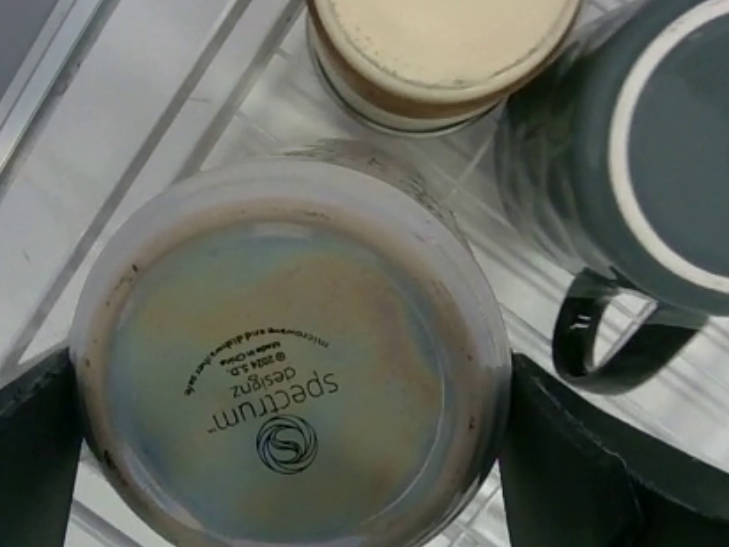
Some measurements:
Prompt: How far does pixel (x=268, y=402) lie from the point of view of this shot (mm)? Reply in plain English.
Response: Somewhere near 127 mm.

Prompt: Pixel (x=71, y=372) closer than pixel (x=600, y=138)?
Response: Yes.

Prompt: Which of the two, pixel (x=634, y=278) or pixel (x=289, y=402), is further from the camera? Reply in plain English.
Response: Pixel (x=634, y=278) is more distant.

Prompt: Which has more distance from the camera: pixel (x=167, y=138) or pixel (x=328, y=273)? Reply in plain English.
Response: Pixel (x=167, y=138) is the farther one.

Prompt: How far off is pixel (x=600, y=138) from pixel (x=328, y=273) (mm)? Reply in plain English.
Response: 82 mm or so.

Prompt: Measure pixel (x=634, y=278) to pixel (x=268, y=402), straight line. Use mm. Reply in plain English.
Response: I'd say 100 mm.

